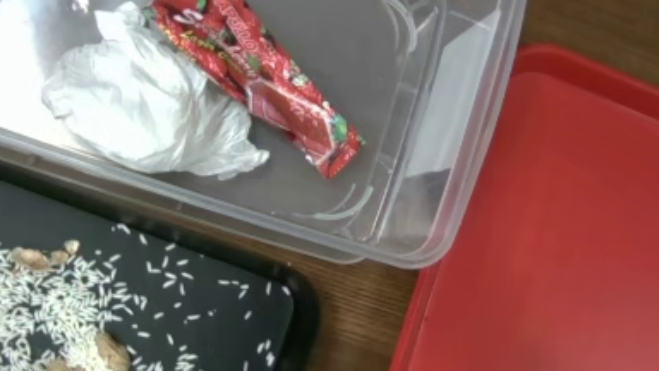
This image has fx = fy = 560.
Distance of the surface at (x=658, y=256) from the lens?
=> Roughly 36.4 cm.
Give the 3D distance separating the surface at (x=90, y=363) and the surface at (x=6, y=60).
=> It comes to 17.5 cm.
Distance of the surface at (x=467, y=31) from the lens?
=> Maybe 29.8 cm.
